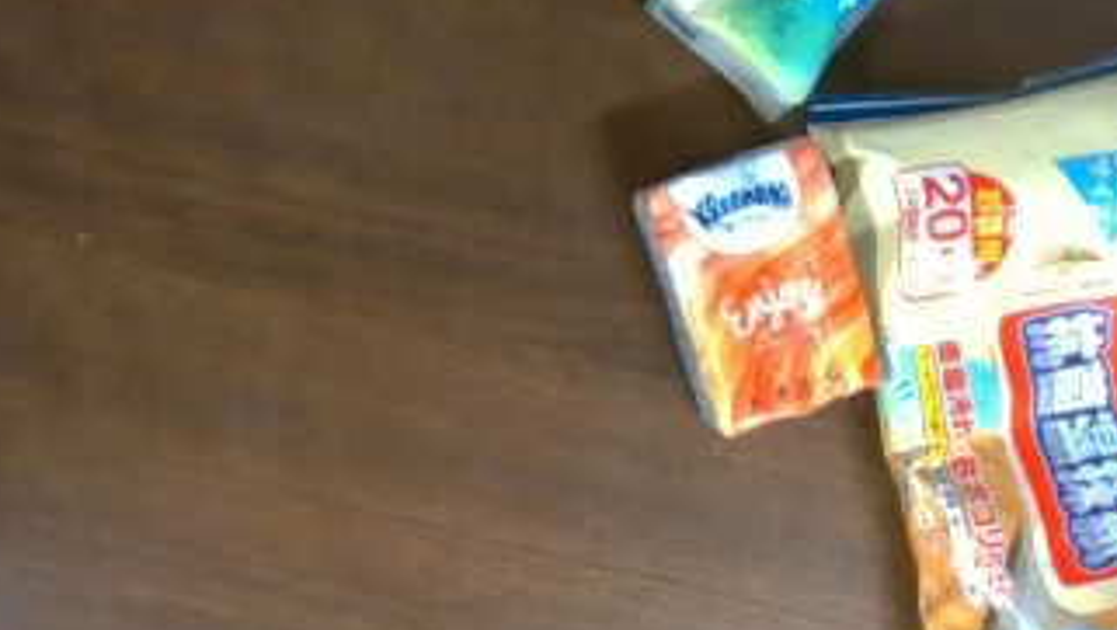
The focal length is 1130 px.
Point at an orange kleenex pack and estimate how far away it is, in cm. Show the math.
Position in the image: (746, 234)
Edges: (724, 164), (805, 412)
Span in pixels = √((805 - 724)² + (412 - 164)²) = 261 px
Physical span ≈ 7.5 cm
Depth = focal length · physical span / span in pixels = 1130 · 7.5 / 261 = 32.5 cm
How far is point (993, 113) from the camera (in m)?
0.325
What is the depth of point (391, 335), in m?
0.337
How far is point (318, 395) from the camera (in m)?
0.336
